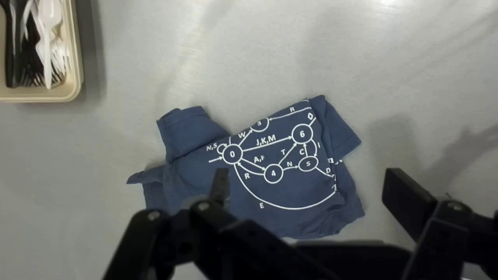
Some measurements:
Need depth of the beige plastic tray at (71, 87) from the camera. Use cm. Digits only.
42.9
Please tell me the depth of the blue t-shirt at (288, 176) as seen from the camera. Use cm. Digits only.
40.2
